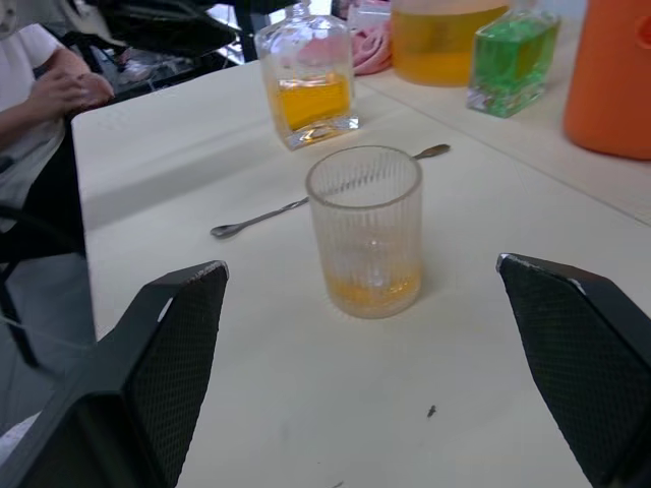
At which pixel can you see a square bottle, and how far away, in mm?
(307, 76), 414 millimetres
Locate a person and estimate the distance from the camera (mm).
(41, 92), 856 millimetres
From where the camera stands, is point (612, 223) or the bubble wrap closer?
not visible
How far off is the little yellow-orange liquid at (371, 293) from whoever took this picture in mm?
244
